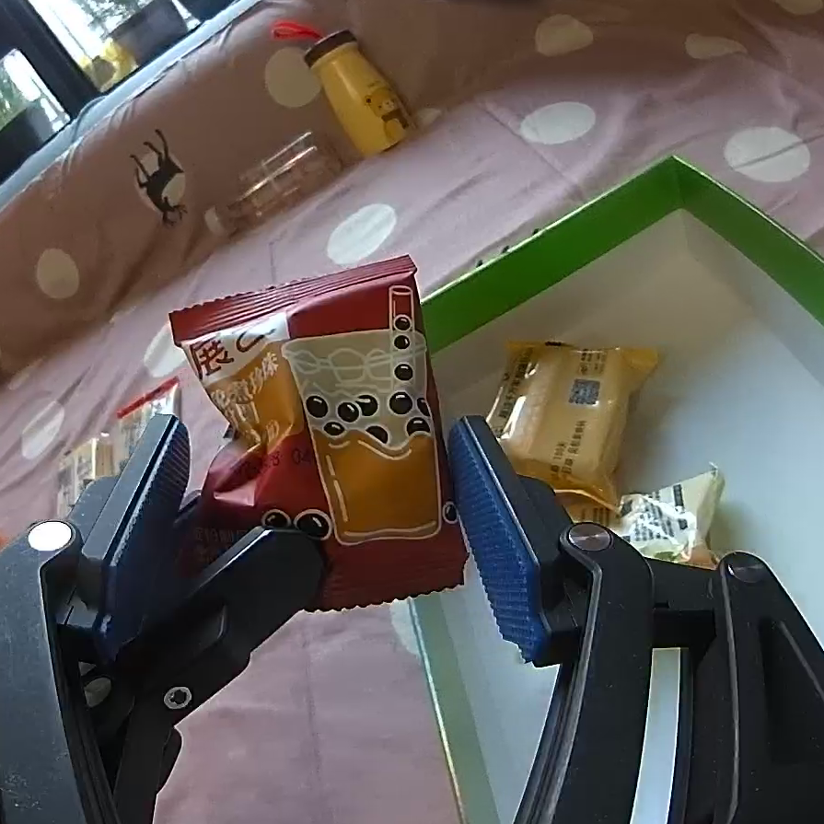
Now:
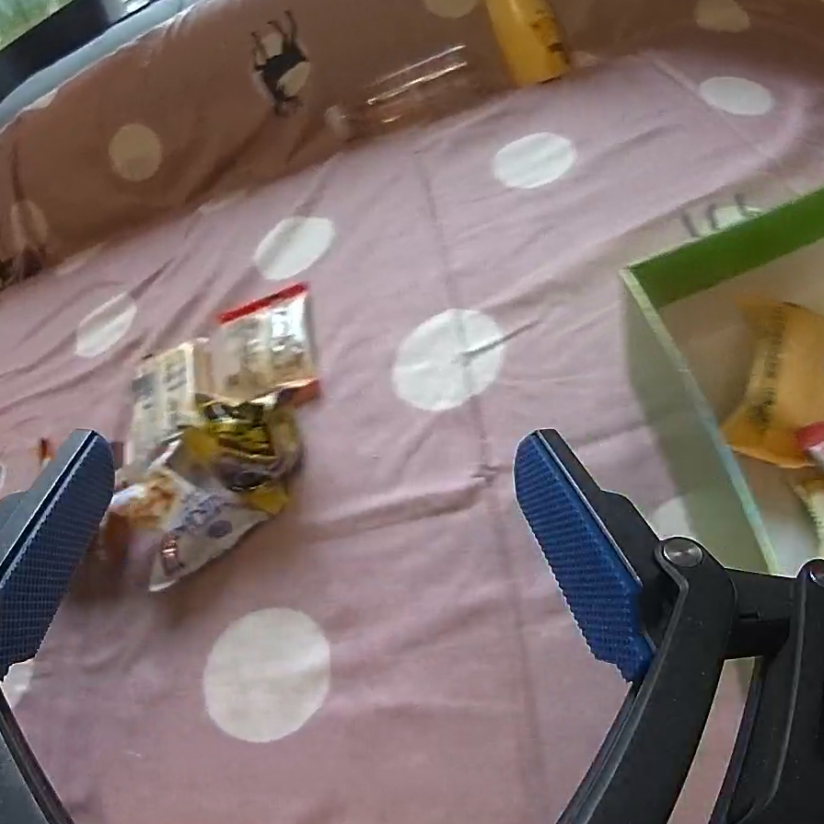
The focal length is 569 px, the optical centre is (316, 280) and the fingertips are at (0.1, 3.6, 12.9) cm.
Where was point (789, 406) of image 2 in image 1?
[518, 445]
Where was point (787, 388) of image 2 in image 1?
[518, 428]
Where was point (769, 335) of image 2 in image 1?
[512, 376]
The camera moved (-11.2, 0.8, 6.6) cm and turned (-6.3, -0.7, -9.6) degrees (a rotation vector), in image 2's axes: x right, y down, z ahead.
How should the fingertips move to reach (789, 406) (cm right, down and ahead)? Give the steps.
Same point in image 1: (518, 445)
Lens distortion: too large to triangulate
Depth ≈ 16.7 cm
Right of the camera ≈ 19.2 cm
Down from the camera ≈ 5.1 cm
From the fingertips = (right, down, depth) - fingertips = (19.2, 5.1, 16.7) - (0.1, 3.6, 12.9) = (19.1, 1.5, 3.8) cm
If I closed now, would that point be between the fingertips? no
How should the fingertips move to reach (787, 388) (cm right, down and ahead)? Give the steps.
Same point in image 1: (518, 428)
Lens distortion: too large to triangulate
Depth ≈ 17.1 cm
Right of the camera ≈ 19.4 cm
Down from the camera ≈ 4.5 cm
From the fingertips = (right, down, depth) - fingertips = (19.4, 4.5, 17.1) - (0.1, 3.6, 12.9) = (19.3, 0.9, 4.2) cm
If I closed now, would that point be between the fingertips? no
